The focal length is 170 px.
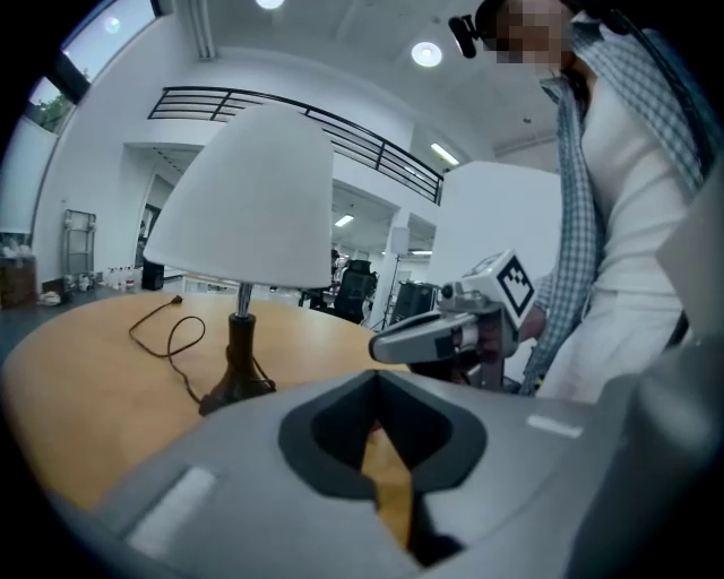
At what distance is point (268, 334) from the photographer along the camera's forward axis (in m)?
0.416

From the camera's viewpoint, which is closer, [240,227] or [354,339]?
[240,227]

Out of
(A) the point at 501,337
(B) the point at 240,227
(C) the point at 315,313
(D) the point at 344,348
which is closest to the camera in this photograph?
(B) the point at 240,227

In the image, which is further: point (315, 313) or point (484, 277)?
point (315, 313)

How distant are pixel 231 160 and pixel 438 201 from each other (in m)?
3.744

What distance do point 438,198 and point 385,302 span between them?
2.406 m

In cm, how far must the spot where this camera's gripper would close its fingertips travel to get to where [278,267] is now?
10.9

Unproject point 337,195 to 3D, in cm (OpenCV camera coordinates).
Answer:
(-53.5, -169.2, 286.3)

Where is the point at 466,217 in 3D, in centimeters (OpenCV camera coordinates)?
(158.4, -111.2, 237.1)

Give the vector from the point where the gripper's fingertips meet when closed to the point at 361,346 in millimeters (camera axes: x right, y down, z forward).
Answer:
(-24, 124, 381)

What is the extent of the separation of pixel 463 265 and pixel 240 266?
2.687 m

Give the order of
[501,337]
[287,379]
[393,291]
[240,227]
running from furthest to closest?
[393,291], [287,379], [501,337], [240,227]

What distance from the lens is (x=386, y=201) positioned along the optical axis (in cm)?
265.1

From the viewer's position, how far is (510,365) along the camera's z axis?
54.41 inches

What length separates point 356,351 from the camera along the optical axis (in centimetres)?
45.3

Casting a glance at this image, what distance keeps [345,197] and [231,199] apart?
322.5cm

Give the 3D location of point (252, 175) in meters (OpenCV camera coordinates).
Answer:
(-0.092, -0.091, 0.108)

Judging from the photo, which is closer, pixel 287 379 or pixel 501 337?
pixel 501 337

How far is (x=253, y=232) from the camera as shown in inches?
4.48

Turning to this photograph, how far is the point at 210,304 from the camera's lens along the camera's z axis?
471mm

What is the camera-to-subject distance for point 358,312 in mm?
1861

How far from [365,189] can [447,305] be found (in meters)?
2.754

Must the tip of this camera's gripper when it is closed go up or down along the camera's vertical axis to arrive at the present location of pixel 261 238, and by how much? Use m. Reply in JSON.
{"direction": "up", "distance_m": 0.092}

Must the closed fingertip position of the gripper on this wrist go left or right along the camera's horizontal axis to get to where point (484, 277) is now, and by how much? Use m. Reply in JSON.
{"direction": "right", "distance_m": 0.111}

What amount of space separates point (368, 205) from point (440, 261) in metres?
1.687

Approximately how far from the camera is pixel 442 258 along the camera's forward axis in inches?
105.24

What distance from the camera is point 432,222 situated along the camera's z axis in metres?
2.969
